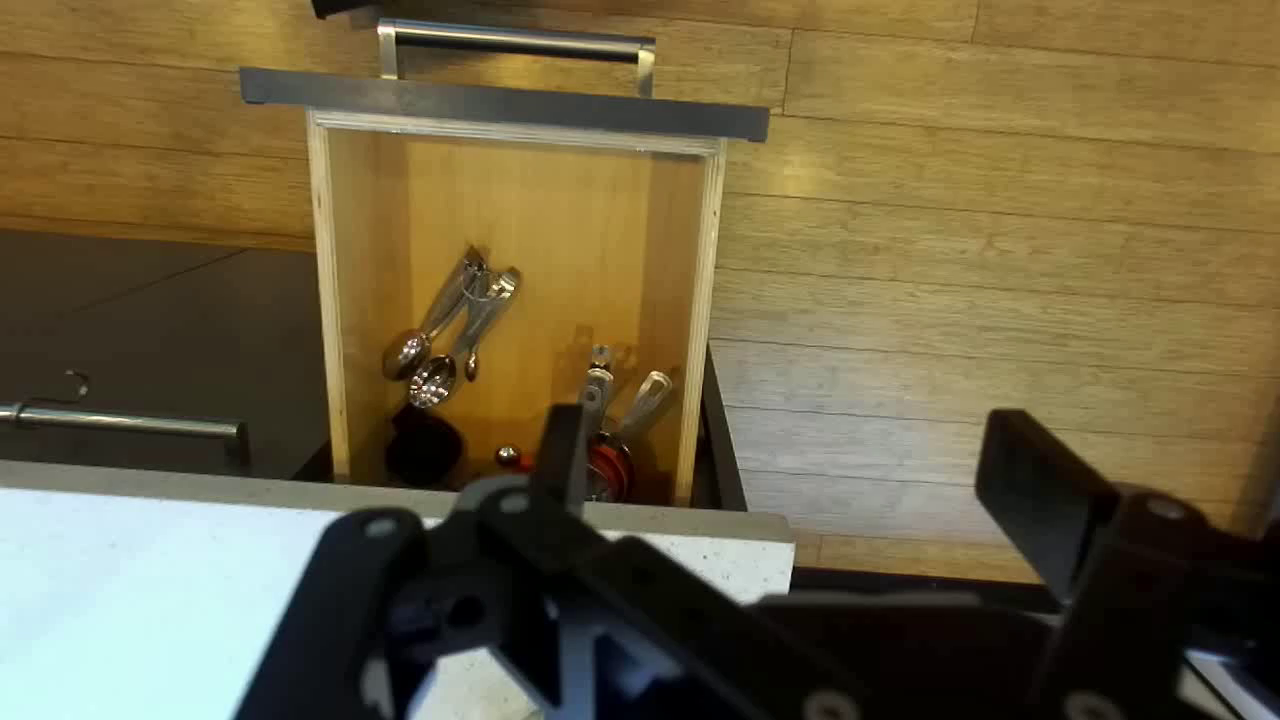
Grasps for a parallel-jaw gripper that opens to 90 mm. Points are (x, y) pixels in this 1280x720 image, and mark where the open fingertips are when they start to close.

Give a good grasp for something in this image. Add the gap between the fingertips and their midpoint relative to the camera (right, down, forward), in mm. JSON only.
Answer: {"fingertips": [[573, 368], [624, 382]], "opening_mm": 43, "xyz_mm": [-37, 10, 589]}

